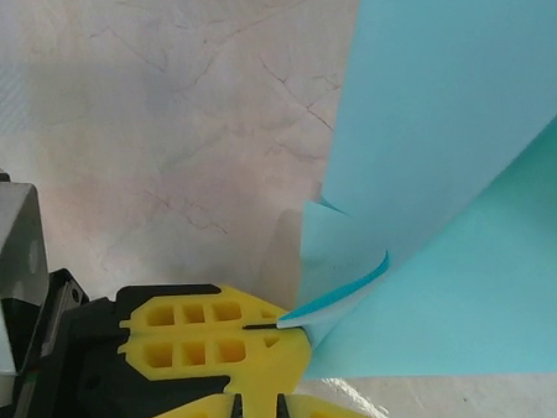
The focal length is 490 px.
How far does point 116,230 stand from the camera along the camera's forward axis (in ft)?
1.03

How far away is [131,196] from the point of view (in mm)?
287

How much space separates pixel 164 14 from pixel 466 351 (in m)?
0.19

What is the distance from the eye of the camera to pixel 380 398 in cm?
17.1

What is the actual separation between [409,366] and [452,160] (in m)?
0.07

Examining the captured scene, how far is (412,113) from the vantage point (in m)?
0.14

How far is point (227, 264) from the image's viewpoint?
22.6cm

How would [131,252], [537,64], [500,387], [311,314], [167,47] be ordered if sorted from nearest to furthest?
[537,64] < [500,387] < [311,314] < [167,47] < [131,252]

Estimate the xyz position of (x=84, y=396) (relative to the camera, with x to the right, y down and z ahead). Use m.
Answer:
(-0.061, 0.059, 0.148)

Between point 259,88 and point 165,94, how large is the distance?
0.230 ft

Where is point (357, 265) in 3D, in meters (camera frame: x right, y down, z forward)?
(0.027, 0.019, 0.167)

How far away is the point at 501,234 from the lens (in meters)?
0.13

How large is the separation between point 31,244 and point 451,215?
121mm

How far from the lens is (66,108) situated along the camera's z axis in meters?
0.34

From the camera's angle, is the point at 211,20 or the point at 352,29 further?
the point at 211,20

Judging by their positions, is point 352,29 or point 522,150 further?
point 352,29

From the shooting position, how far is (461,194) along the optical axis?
0.14 m

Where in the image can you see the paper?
[480, 184]
